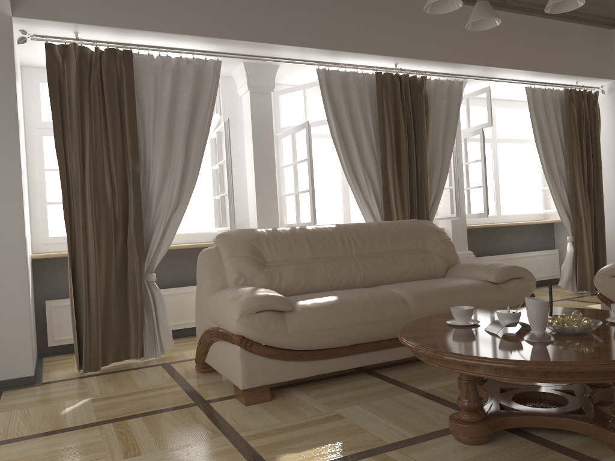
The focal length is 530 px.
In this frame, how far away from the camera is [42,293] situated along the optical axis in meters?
4.16

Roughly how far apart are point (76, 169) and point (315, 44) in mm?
2043

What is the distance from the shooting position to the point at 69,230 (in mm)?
3552

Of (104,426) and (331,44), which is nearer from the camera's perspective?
(104,426)

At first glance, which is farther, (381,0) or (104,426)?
(381,0)

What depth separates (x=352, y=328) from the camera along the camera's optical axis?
291cm

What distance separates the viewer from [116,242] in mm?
3688

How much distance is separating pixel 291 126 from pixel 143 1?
180 centimetres

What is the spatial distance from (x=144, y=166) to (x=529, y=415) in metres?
2.95

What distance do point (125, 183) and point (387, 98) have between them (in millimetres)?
2301

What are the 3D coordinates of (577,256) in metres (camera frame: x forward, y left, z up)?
(5.68, -2.88, -0.27)

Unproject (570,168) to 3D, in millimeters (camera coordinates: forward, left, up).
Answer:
(5655, -2790, 660)

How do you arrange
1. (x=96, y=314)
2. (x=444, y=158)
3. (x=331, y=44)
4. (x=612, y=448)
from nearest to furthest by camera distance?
(x=612, y=448) → (x=96, y=314) → (x=331, y=44) → (x=444, y=158)

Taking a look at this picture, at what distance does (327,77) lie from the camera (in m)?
4.48

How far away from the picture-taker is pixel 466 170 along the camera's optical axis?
18.9ft

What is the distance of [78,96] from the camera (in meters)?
3.55

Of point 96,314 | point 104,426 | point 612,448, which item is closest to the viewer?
point 612,448

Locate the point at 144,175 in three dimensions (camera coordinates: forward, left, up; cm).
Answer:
(386, 118, 40)

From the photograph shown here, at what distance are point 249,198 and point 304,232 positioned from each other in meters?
1.22

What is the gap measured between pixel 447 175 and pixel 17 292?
4.02 m

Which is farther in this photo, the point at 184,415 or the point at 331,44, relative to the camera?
the point at 331,44

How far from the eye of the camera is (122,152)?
3744mm

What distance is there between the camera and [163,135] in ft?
12.6
